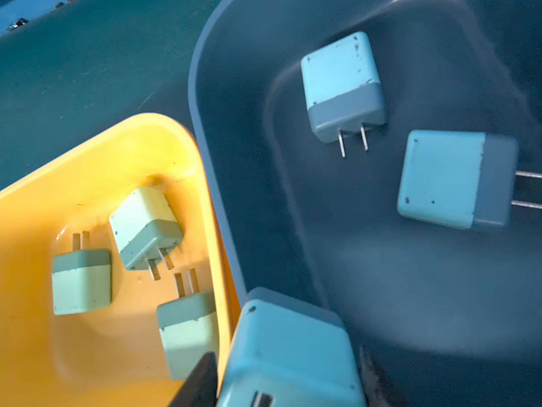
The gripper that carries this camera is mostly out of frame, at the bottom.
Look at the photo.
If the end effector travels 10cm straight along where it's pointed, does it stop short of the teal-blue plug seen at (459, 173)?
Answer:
no
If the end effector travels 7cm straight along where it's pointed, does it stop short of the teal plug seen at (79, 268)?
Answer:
yes
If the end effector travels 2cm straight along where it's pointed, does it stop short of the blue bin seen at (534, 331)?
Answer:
yes
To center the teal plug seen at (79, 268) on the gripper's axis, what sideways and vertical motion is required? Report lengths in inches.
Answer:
Move 6in to the left and 2in down.
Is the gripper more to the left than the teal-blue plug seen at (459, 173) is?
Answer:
yes
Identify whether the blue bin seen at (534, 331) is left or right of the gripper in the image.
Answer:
My answer: right.
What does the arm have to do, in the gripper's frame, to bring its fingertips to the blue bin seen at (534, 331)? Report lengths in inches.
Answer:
It's 4in to the right, 1in down and 2in forward in the gripper's frame.
